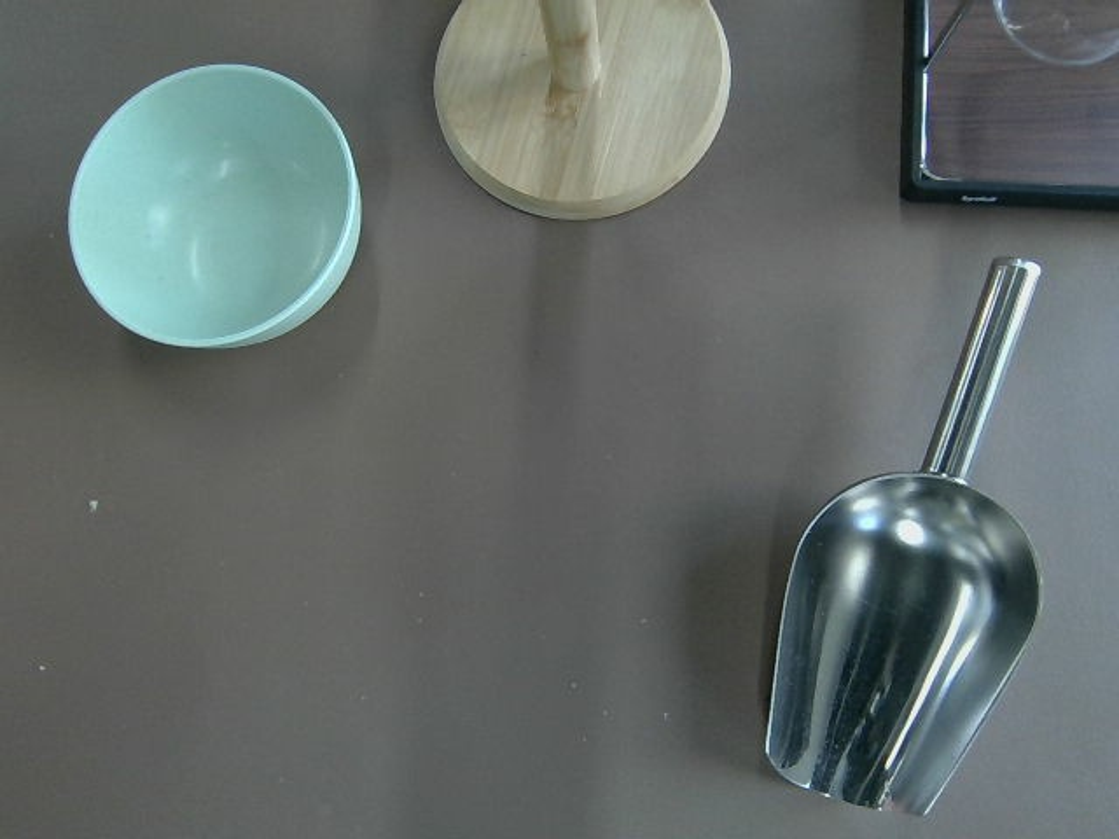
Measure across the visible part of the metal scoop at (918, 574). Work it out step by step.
True size ≈ 23.7 cm
Opposite edges: (843, 801), (1023, 259)
Apparent size = √((1023 - 843)² + (801 - 259)²) = 571 px
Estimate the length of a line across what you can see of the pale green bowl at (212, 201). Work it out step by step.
True size ≈ 13.6 cm
Opposite edges: (69, 207), (361, 207)
Apparent size = 361 - 69 = 292 px
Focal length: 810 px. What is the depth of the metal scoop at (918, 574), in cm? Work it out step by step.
Distance = focal length · true size / apparent size = 810 · 23.7 / 571 = 33.6 cm
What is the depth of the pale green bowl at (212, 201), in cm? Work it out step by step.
Distance = focal length · true size / apparent size = 810 · 13.6 / 292 = 37.7 cm
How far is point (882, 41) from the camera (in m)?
0.41
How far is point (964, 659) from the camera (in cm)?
33.6
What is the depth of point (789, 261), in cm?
39.2
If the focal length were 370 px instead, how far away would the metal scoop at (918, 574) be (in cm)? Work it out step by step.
Distance = focal length · true size / apparent size = 370 · 23.7 / 571 = 15.4 cm
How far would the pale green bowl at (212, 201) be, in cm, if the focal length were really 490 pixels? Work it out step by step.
Distance = focal length · true size / apparent size = 490 · 13.6 / 292 = 22.8 cm
